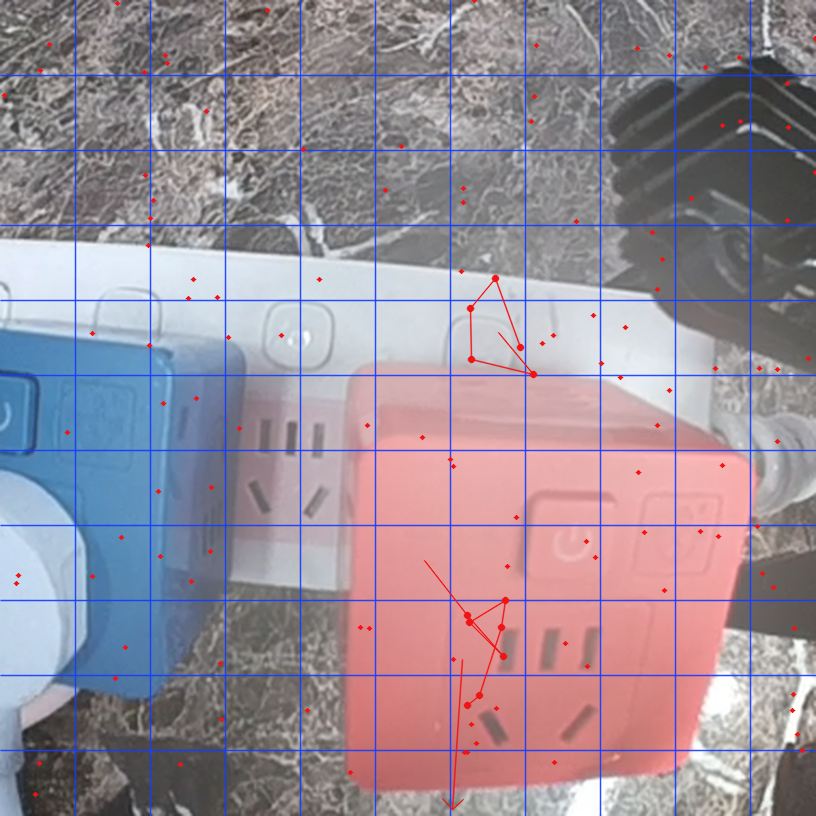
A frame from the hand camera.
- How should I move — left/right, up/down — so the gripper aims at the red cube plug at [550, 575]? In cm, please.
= right 0.5 / up 2.5
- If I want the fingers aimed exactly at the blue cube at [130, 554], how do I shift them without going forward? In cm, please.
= left 5.9 / up 2.5
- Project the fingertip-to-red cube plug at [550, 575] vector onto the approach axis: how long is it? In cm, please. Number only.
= 1.9
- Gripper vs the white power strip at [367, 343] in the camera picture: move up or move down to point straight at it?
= up
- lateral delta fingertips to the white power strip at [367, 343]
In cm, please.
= left 3.3
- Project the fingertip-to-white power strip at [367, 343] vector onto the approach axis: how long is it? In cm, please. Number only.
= 9.4
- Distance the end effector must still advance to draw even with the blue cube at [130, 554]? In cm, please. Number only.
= 2.1
